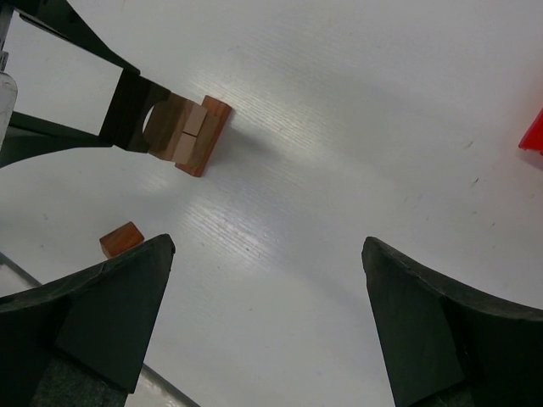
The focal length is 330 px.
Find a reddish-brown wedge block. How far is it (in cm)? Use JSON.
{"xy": [125, 237], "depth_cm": 40.2}
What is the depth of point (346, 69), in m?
0.349
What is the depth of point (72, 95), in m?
0.437
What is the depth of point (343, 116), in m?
0.350
